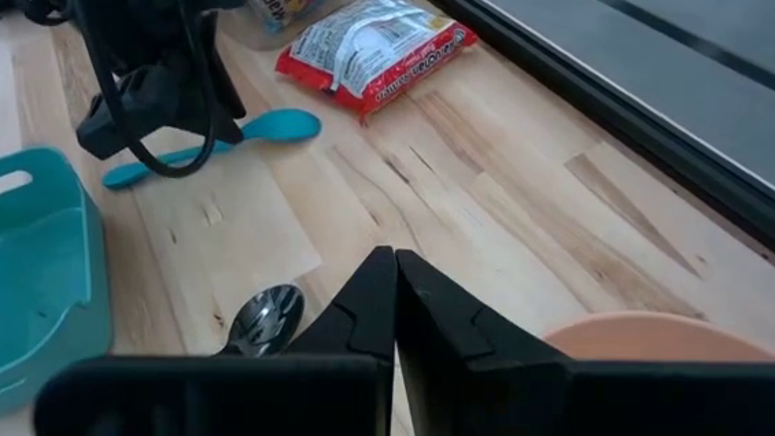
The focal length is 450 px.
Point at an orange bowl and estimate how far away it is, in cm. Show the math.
Location: (663, 340)
Endpoints: (546, 334), (741, 337)
Size in pixels = √((741 - 546)² + (337 - 334)²) = 195 px
True size ≈ 7.1 cm
Distance from the camera = focal length × true size / size in pixels = 450 × 7.1 / 195 = 16.4 cm
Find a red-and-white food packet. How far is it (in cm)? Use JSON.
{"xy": [375, 48], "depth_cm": 34.7}
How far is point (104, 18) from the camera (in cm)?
24.6
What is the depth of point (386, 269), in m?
0.089
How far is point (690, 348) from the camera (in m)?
0.173
